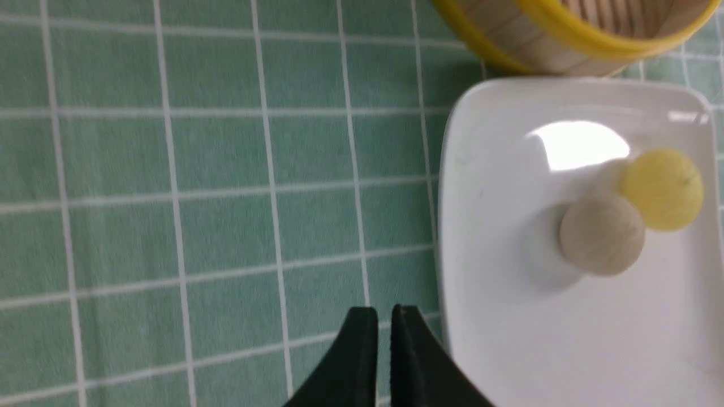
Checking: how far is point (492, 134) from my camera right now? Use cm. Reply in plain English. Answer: The estimated depth of point (492, 134) from the camera is 31.7 cm.
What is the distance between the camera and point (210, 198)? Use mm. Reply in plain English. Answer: The range from the camera to point (210, 198) is 261 mm.
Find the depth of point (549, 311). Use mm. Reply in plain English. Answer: The estimated depth of point (549, 311) from the camera is 333 mm.
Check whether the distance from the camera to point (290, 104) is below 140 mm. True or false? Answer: False.
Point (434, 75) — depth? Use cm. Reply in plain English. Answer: Point (434, 75) lies at roughly 31.7 cm from the camera.
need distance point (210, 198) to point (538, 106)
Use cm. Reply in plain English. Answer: A straight line from point (210, 198) to point (538, 106) would be 21.1 cm long.
